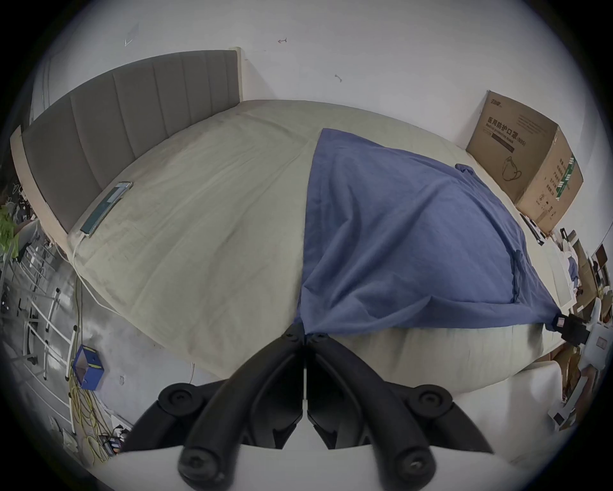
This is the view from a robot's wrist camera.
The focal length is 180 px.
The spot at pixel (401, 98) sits 0.712m from the camera.
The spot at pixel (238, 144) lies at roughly 0.368m from the camera.
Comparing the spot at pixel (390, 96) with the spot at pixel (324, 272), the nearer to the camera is the spot at pixel (324, 272).
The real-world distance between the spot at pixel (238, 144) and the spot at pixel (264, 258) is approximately 0.333m.
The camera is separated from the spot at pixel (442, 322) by 0.147m.
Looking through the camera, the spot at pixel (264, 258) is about 0.190m away.
